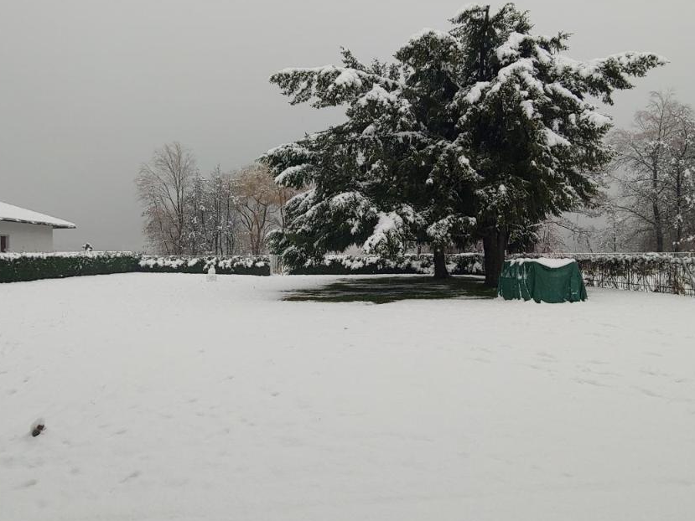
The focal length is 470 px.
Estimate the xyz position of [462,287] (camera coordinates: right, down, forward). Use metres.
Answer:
(4.54, 1.07, 18.56)

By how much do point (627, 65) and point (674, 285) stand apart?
277 inches

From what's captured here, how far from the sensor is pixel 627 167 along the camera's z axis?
95.4 feet

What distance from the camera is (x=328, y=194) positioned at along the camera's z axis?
15.0 meters

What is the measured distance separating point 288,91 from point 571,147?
886 centimetres

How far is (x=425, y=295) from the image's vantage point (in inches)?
617

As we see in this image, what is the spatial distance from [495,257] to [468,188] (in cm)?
363

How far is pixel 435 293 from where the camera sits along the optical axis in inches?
633

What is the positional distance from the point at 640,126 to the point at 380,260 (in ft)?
62.6

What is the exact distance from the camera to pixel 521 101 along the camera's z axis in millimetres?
13149

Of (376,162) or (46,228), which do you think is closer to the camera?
(376,162)

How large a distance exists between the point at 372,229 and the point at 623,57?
9.27 metres

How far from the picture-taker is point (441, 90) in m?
16.0

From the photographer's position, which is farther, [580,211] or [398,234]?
[580,211]

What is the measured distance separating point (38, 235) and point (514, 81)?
30.7 m

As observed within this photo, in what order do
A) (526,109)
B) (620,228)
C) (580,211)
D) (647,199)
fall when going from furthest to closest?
(620,228) > (647,199) > (580,211) > (526,109)

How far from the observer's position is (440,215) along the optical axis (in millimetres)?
14603

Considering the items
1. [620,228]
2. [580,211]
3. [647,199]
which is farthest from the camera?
[620,228]

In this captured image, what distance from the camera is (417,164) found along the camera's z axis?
46.4 feet

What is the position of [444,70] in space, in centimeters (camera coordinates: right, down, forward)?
(326, -634, 1562)

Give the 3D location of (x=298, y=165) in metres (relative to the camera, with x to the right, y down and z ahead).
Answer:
(-1.61, -3.13, 15.51)

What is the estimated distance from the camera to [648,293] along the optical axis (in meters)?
15.1

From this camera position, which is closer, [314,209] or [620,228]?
[314,209]
